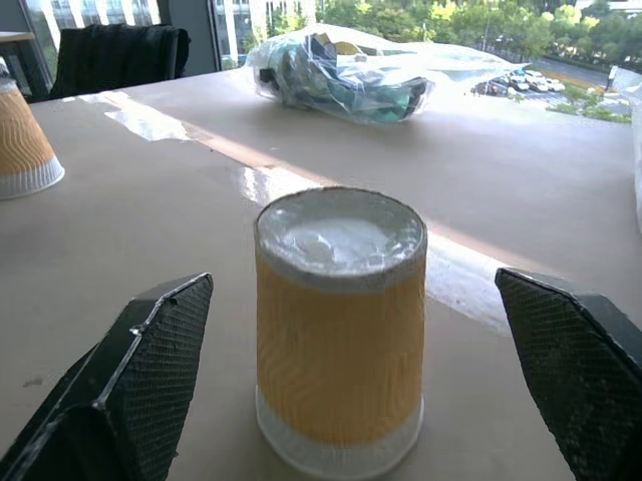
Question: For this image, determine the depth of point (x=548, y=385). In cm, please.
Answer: 8.0cm.

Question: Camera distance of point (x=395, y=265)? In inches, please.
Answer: 4.0in.

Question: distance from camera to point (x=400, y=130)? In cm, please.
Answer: 46.8cm.

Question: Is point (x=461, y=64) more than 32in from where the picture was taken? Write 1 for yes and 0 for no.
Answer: 0

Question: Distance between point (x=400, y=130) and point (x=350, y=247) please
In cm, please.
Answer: 39.5cm.

